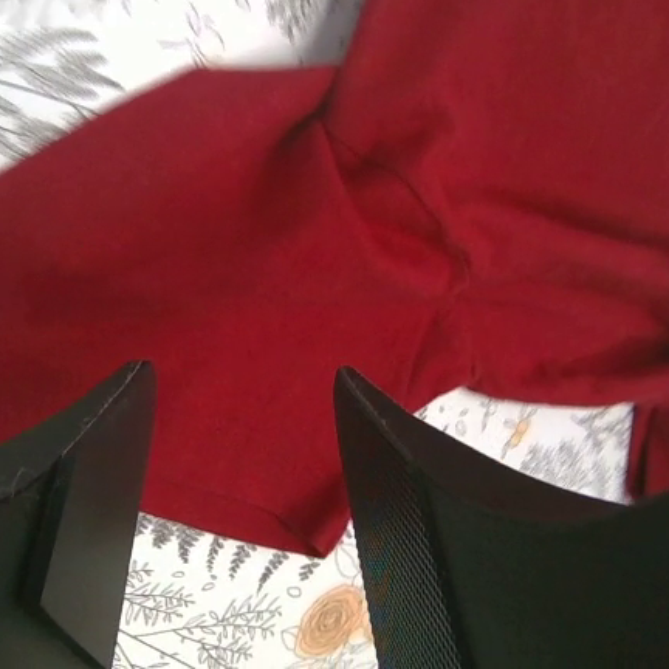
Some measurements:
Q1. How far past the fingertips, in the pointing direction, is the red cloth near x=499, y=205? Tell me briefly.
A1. Something like 8.8 cm.

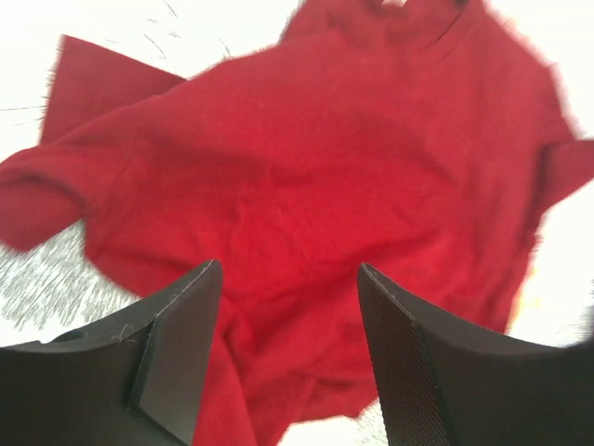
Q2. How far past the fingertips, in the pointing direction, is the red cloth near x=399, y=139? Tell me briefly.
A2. Something like 20.4 cm.

